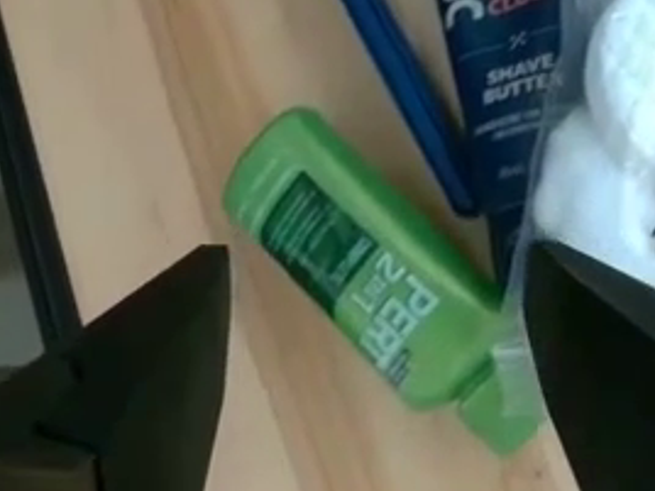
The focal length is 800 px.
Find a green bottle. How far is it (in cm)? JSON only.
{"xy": [402, 291], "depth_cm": 18.9}
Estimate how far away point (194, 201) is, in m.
0.252
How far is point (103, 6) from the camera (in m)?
0.274
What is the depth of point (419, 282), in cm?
18.8
